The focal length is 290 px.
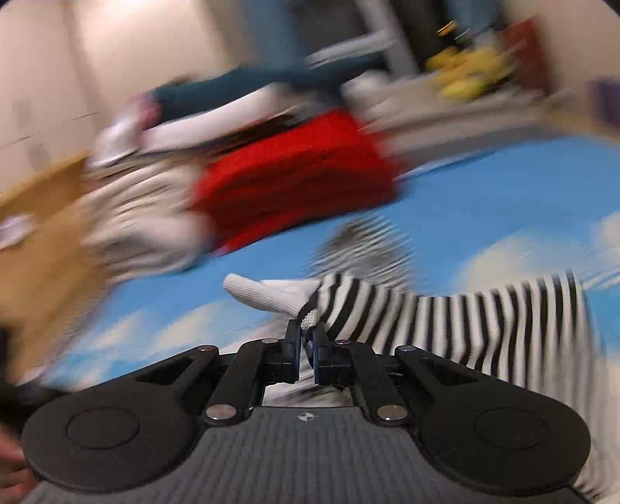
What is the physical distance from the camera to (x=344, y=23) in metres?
1.485

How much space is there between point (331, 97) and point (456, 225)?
562 millimetres

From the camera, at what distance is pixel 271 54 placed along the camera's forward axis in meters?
1.455

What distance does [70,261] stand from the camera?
2.975 feet

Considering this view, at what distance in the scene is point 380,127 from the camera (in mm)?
1081

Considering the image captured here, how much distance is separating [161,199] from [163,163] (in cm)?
12.4

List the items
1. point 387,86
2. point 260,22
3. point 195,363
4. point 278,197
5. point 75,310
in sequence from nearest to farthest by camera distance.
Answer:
point 195,363 → point 278,197 → point 75,310 → point 387,86 → point 260,22

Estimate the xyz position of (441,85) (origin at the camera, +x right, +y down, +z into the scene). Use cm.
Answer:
(62.1, -82.8, 107.5)

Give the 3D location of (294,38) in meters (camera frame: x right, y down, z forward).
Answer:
(-0.095, -1.414, 1.442)

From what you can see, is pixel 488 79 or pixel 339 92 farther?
pixel 488 79

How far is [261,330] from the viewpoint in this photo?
490mm

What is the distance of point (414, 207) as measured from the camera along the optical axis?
2.188 feet

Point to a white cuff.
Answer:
(263,294)

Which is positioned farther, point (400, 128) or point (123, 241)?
point (400, 128)

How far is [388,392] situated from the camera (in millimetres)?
65

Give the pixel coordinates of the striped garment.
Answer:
(445, 321)

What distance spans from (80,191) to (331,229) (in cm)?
115.8

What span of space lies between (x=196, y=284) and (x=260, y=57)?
59.76 inches

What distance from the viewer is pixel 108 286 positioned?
41.70 inches
